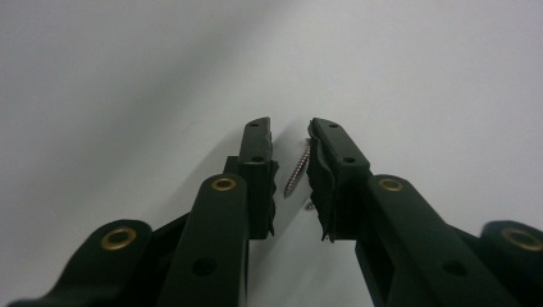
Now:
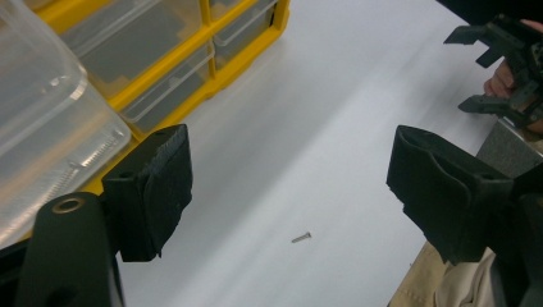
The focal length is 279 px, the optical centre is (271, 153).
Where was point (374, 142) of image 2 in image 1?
out of view
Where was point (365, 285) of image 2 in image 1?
out of view
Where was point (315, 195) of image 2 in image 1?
[360, 81]
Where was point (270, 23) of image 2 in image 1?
out of view
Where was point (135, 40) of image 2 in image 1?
out of view
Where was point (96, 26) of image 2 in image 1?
out of view
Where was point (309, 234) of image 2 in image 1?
hidden
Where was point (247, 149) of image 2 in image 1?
out of view
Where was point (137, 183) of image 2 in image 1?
on the gripper
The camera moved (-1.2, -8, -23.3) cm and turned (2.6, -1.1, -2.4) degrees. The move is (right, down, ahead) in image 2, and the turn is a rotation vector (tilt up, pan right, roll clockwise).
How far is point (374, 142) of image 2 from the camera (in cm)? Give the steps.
In image 1: out of view, so can't triangulate
Depth: about 39.7 cm
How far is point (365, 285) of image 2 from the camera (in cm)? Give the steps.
In image 1: out of view, so can't triangulate
Depth: about 33.9 cm
